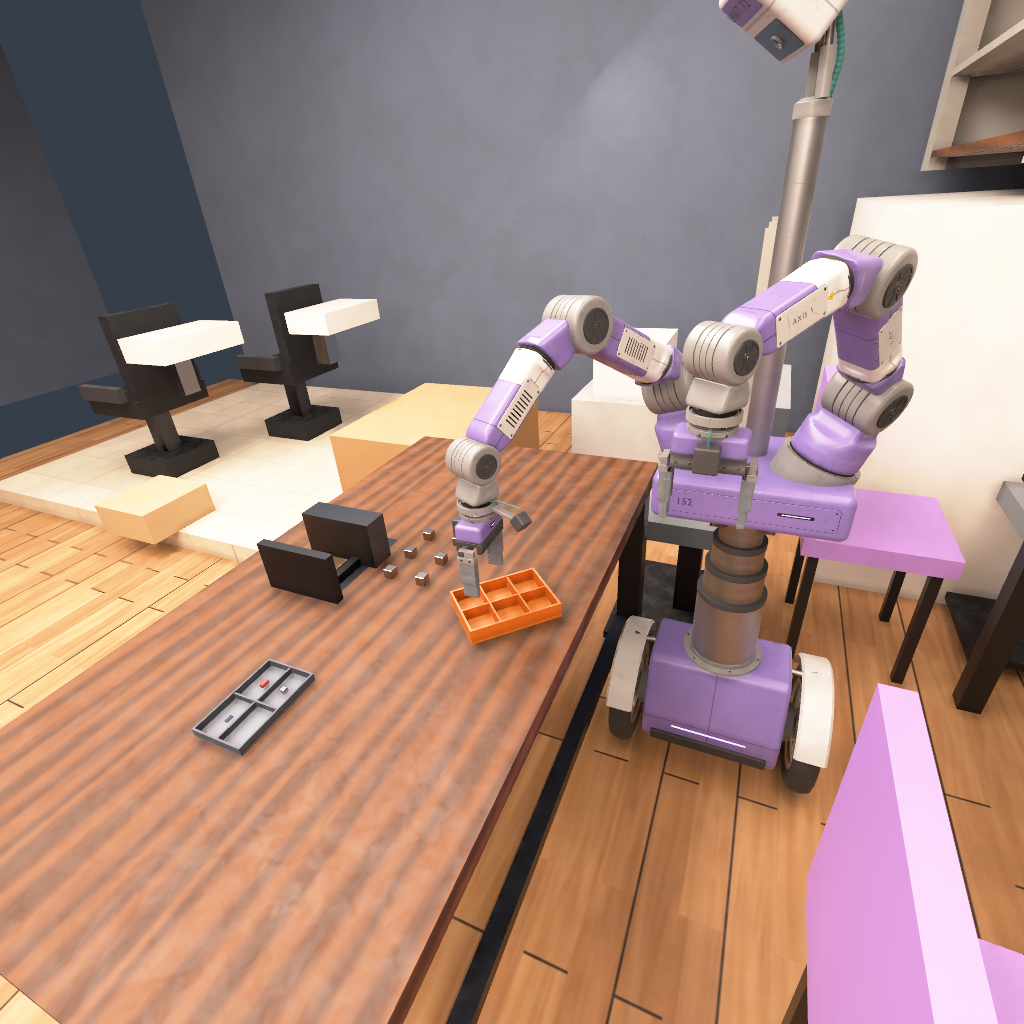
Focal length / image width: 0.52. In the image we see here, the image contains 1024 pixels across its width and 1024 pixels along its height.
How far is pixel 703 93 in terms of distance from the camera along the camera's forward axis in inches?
118.78

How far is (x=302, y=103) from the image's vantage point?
3938 millimetres

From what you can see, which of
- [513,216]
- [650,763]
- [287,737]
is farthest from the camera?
[513,216]

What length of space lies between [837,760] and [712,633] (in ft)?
2.050

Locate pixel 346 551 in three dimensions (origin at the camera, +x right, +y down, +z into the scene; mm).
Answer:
(-372, 89, 1242)

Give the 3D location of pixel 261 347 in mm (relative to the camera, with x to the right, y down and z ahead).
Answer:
(-2351, -1544, 5191)

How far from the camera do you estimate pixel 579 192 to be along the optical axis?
3.492 metres

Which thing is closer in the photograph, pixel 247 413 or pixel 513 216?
pixel 513 216

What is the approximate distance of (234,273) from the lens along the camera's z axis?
4906mm

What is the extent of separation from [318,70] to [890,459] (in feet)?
14.100

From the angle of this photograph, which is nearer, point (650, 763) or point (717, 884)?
point (717, 884)

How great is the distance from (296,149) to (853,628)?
4.725 meters

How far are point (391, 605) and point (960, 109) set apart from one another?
3265 millimetres

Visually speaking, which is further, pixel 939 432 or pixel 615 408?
pixel 615 408

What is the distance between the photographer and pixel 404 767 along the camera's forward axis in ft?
2.584

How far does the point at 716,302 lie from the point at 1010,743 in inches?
107.75

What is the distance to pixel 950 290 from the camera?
5.493 feet

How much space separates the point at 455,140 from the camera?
3.642 meters

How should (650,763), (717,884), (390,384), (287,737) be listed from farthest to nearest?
(390,384), (650,763), (717,884), (287,737)

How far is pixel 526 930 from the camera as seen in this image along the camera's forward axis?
125.6 centimetres

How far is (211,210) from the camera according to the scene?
468.7 centimetres

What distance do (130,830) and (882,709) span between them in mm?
948

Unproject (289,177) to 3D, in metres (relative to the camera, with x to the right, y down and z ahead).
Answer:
(-1.710, -2.570, 4.251)
